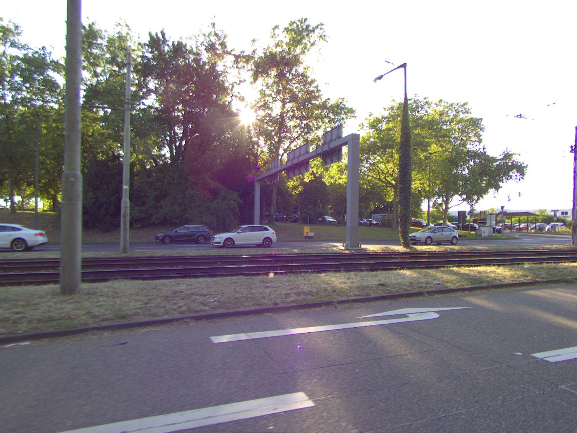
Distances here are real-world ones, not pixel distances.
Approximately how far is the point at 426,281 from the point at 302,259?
469cm

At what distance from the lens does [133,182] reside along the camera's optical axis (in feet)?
106

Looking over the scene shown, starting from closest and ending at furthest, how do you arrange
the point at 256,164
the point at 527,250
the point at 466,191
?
the point at 527,250, the point at 256,164, the point at 466,191

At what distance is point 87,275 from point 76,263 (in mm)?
2265

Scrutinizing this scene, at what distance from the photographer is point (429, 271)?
905 centimetres

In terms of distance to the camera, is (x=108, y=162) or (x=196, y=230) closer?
(x=196, y=230)

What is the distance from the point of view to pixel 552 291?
7746 mm

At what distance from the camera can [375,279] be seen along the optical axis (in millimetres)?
7510

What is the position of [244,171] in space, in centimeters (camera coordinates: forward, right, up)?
(3938, -496, 479)

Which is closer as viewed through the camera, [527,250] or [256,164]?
[527,250]

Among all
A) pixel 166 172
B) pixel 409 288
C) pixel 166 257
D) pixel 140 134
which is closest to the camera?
pixel 409 288

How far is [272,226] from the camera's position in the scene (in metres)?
23.4

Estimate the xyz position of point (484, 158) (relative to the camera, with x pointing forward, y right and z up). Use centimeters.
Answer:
(5845, 3103, 877)

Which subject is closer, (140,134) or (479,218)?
(140,134)

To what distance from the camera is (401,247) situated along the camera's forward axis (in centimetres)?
1869

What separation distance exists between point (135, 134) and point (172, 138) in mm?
3994

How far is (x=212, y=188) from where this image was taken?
3765 centimetres

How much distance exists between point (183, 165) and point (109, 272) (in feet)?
100

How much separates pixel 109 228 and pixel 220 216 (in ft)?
33.7

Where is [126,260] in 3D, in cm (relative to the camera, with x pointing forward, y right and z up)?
(1128, -530, -139)

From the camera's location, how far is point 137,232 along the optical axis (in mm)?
31357

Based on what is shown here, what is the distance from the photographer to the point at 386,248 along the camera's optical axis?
1752 centimetres

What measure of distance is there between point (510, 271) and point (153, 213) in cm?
2909
